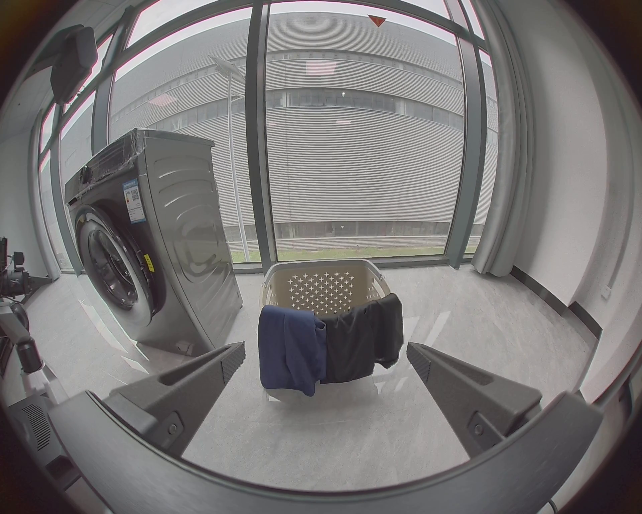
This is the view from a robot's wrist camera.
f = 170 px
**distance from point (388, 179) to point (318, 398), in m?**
1.219

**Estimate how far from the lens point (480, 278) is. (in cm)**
106.2

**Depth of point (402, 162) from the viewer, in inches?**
39.2

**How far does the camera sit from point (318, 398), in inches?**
19.0

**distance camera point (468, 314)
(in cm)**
77.1

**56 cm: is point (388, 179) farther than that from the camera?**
yes

